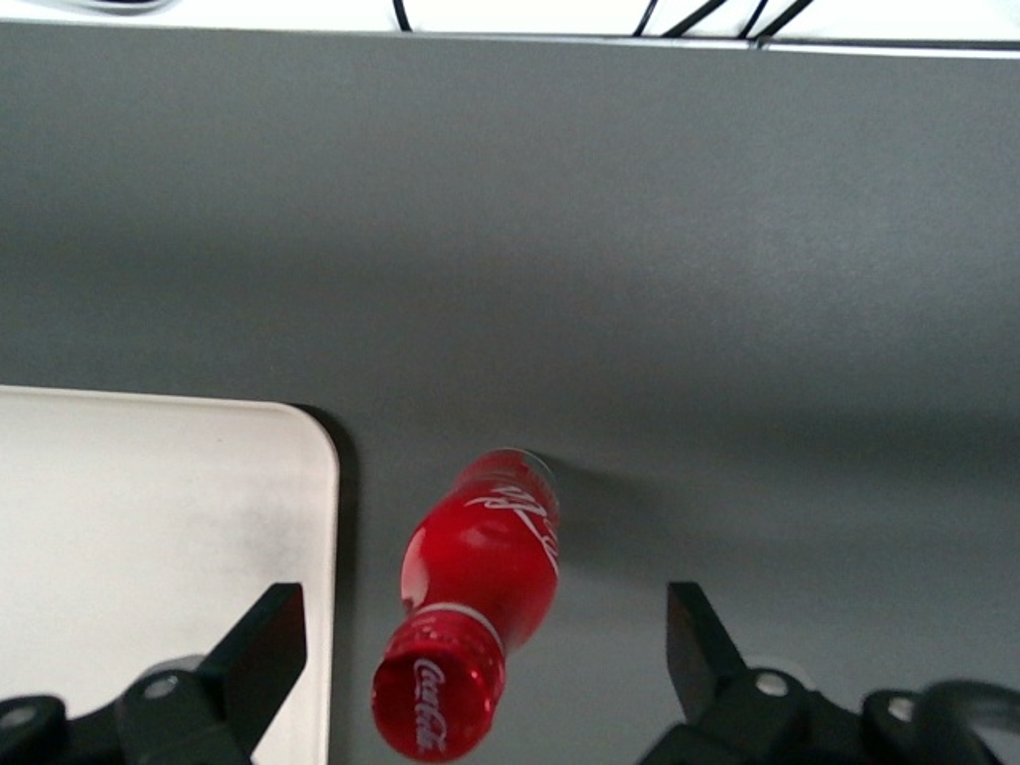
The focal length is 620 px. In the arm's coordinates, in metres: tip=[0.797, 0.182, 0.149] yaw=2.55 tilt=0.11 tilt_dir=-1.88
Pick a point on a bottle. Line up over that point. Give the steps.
Bottle: pixel (480, 574)
Going straight down, the gripper lands at: (478, 594)
Offset right in the picture ~ -0.001 m
Offset up in the picture ~ 0.002 m
Picture right, in the arm's axes = (cos(yaw), sin(yaw)) = (cos(2.55), sin(2.55)) = (-0.830, 0.558)
Picture up, in the arm's axes = (-sin(yaw), cos(yaw)) = (-0.558, -0.830)
Move = offset right * picture right + offset up * picture up = -0.001 * (-0.830, 0.558) + 0.002 * (-0.558, -0.830) = (0.000, -0.002) m
New position = tip + move = (0.797, 0.182) + (0.000, -0.002) = (0.797, 0.180) m
Distance to move = sqrt(0.000**2 + (-0.002)**2) = 0.002 m
Lined up before the move (within 0.02 m)? 0.002 < 0.02, so yes
